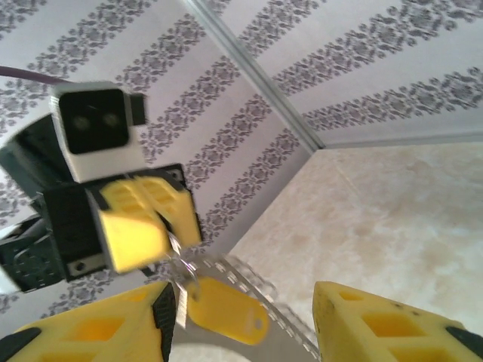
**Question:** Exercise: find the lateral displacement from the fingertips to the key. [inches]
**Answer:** left 0.4 inches

